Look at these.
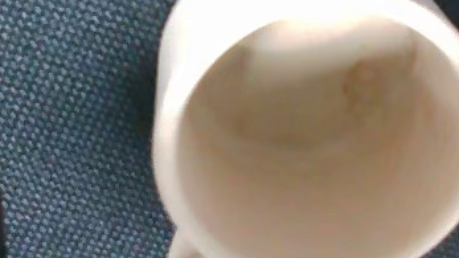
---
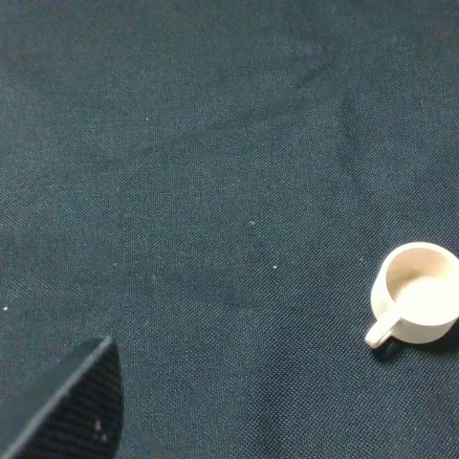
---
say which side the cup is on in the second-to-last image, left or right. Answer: right
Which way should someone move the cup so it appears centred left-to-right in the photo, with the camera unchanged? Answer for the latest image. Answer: left
